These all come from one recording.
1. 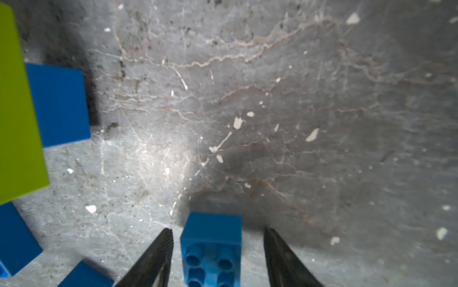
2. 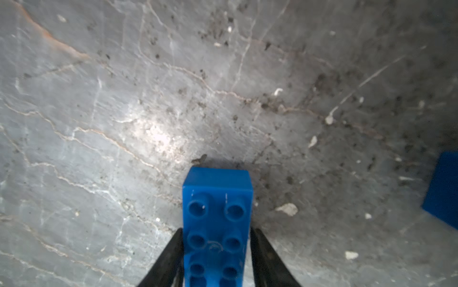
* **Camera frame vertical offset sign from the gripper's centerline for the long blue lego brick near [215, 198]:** up
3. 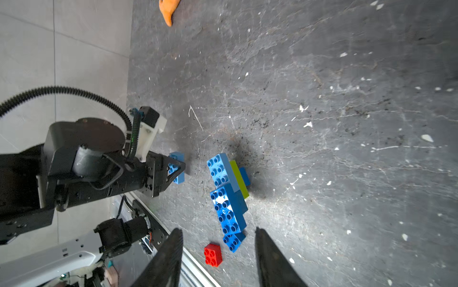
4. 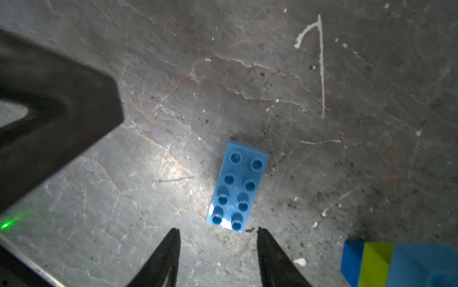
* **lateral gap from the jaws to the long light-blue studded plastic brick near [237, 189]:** 1 cm to the right
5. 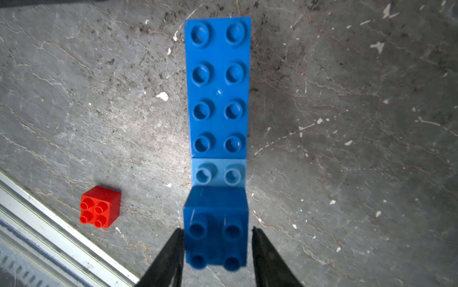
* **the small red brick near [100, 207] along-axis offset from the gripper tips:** 6 cm
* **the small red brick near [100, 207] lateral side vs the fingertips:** left
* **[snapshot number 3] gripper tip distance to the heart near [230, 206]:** 14 cm
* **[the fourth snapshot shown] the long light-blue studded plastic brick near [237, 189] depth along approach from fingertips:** 3 cm
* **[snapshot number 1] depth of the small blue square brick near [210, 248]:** 8 cm
